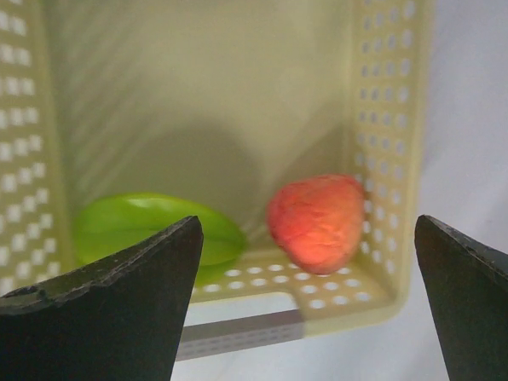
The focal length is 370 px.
Suppose the gripper slides to the right. Is it moving away from the basket at 201,87? (Y/N)
Y

Does the basket at 201,87 appear to the left or to the right of the red wrinkled fruit at 314,218 in the frame?
left

On screen, must the red wrinkled fruit at 314,218 move down or up to reach the basket at 201,87?
up

